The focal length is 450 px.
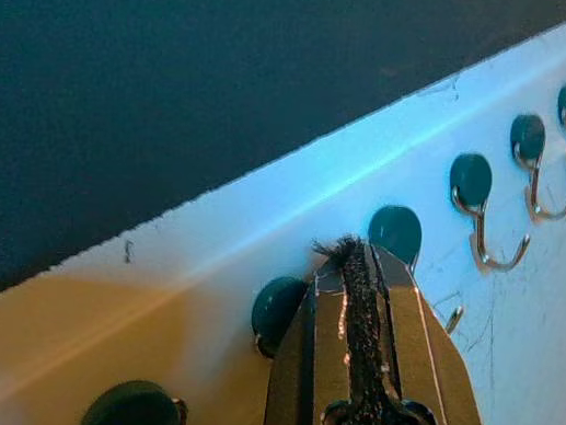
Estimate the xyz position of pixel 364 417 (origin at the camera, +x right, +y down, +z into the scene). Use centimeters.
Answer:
(1.2, 3.0, 6.4)

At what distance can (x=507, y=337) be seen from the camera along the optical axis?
0.159m

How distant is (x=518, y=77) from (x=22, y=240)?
0.167 meters

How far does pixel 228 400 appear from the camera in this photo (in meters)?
0.103

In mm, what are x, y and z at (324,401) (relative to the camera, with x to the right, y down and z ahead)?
(6, 28, 65)

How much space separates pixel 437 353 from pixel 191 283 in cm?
5.4

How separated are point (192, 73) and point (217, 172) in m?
0.023

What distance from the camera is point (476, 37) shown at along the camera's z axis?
0.150m

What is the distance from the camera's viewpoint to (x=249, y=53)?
108 millimetres

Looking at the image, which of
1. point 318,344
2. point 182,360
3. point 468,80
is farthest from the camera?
point 468,80

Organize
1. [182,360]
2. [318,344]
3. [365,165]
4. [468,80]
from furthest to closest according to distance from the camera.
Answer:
[468,80], [365,165], [182,360], [318,344]

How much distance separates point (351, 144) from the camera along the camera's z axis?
123mm

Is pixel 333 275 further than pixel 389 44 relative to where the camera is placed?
No

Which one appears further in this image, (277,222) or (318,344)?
(277,222)

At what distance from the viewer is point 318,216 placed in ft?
0.380

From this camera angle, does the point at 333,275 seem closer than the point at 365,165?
Yes

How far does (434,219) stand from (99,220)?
0.098m

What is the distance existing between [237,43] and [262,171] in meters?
0.031

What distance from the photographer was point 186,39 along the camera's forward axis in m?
0.100

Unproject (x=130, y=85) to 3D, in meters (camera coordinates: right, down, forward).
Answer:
(-0.032, -0.026, 0.094)

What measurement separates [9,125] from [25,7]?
0.072 feet

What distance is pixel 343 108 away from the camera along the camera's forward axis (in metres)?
0.121

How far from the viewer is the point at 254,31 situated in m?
0.109
